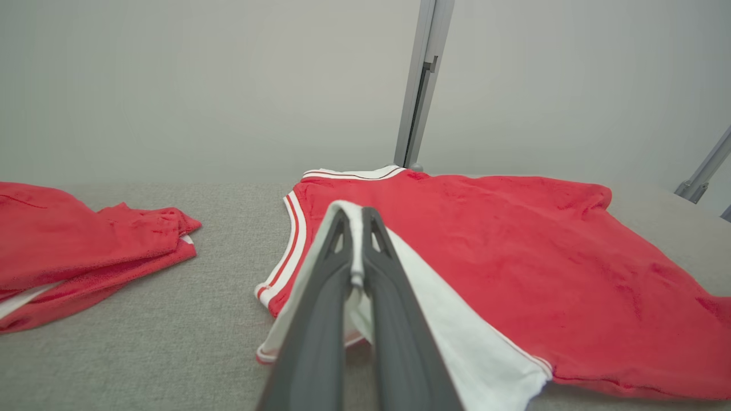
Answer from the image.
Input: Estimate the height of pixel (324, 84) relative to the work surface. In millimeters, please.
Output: 61 millimetres
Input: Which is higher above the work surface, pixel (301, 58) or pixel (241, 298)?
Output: pixel (301, 58)
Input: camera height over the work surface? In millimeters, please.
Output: 194 millimetres
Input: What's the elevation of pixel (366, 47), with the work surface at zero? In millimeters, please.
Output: 140 millimetres
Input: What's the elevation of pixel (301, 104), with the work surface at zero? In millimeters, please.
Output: 16 millimetres
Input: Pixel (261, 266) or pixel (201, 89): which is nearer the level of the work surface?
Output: pixel (261, 266)
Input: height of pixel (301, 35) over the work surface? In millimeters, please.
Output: 150 millimetres
